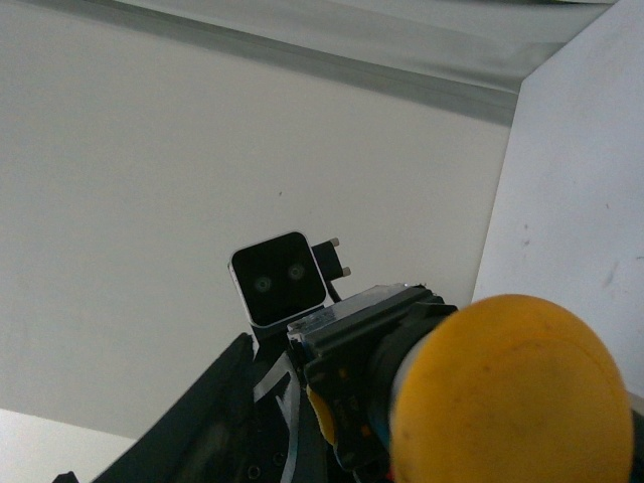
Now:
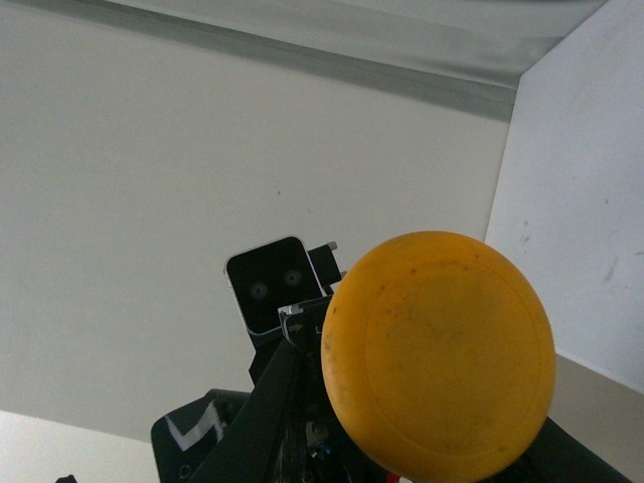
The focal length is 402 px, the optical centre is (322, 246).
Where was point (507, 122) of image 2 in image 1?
[508, 126]
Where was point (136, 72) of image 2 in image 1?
[139, 71]
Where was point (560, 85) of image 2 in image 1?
[562, 90]
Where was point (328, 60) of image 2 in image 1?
[331, 62]
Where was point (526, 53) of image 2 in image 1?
[528, 58]
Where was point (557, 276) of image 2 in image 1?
[557, 280]
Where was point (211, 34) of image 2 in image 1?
[215, 35]
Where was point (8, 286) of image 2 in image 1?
[7, 283]
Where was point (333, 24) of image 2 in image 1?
[337, 26]
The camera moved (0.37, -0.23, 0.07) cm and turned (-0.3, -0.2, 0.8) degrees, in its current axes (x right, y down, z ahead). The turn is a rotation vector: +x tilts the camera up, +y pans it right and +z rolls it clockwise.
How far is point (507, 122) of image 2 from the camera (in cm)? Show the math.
Same point in image 1: (508, 126)
Lens distortion: small
Without the rotation = (508, 126) rotated by (0.3, 0.2, -0.8) degrees = (508, 121)
Parallax in x = 508 − 507 = 1 px, too small to triangulate
Estimated depth ≈ 78.5 cm
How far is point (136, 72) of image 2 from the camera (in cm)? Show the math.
Same point in image 1: (139, 71)
Lens distortion: small
Without the rotation = (139, 71) rotated by (0.3, 0.2, -0.8) degrees = (138, 71)
Parallax in x = 138 − 136 = 2 px, too small to triangulate
Estimated depth ≈ 74.7 cm
